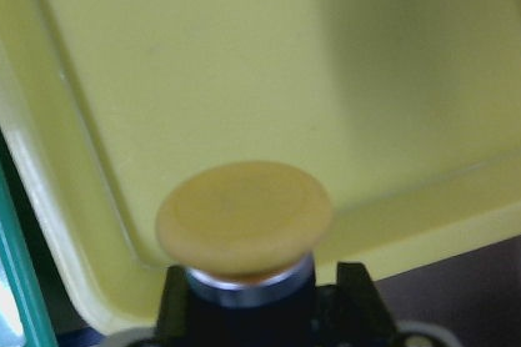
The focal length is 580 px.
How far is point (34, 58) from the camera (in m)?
0.246
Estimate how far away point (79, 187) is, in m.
0.251
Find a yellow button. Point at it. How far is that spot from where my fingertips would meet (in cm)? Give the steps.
Where the fingertips would meet: at (265, 299), depth ≈ 16.0 cm
Yellow button: at (243, 220), depth ≈ 13.5 cm
Forward = object depth − fingertip depth = 13.5 − 16.0 = -2.5 cm
Right of the fingertips ≈ -0.7 cm
Down from the fingertips ≈ -2.7 cm
Distance = √(forward² + right² + down²) = √((-2.5)² + (-0.7)² + (-2.7)²) = 3.7 cm
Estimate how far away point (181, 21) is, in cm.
26.3
